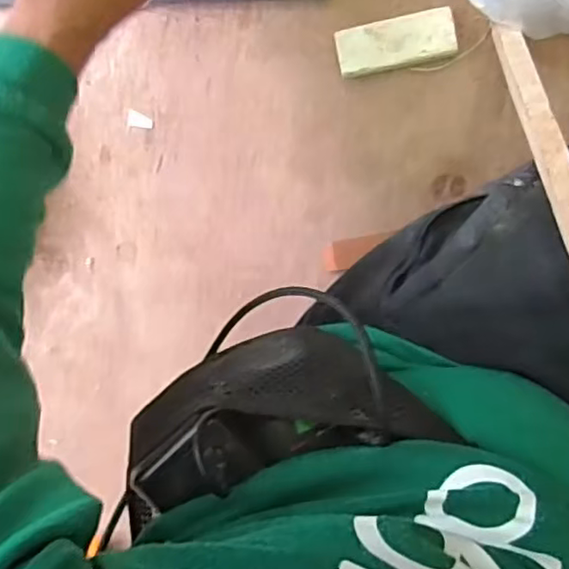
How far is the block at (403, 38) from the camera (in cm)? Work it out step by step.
Edge pixels: (336, 57), (456, 31)
Real size: about 10.7 cm
Size in pixels = sqrt((456 - 336)^2 + (57 - 31)^2) = 123 px
Focal length: about 610 px
Depth = focal length * real size / size in pixels = 610 * 10.7 / 123 = 53.1 cm
